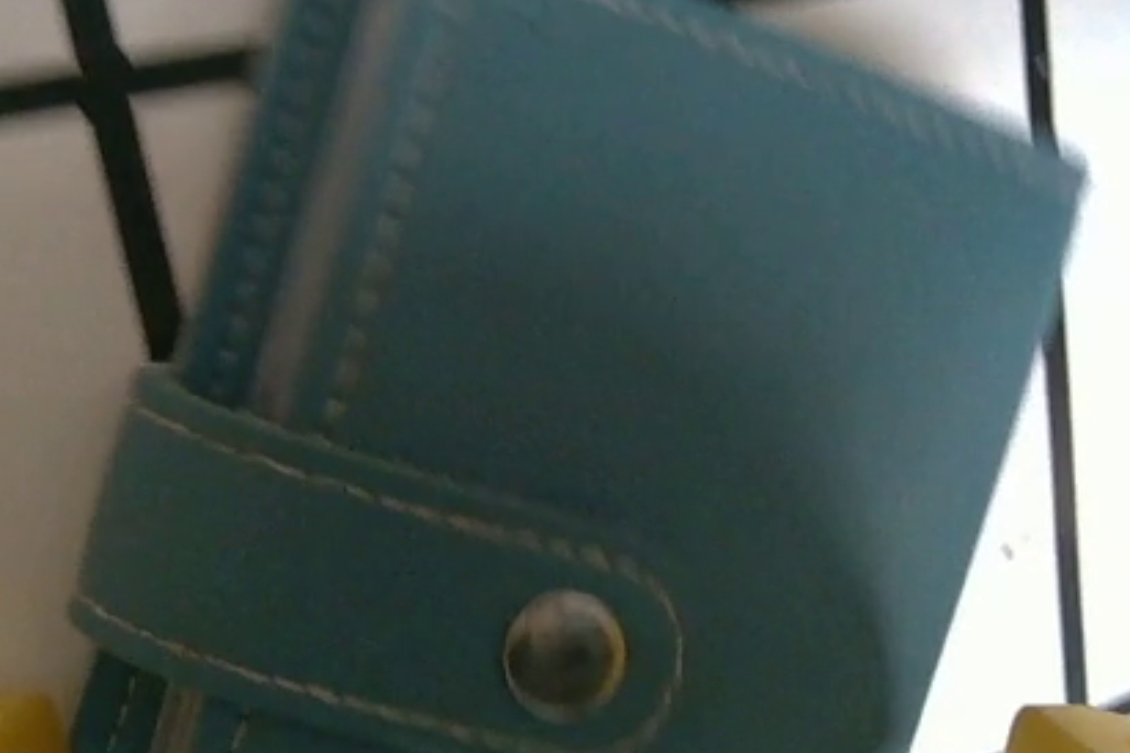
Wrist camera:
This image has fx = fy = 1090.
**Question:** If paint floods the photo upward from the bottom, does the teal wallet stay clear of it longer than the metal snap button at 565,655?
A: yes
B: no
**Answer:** A

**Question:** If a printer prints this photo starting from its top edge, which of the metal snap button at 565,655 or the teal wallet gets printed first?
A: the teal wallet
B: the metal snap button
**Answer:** A

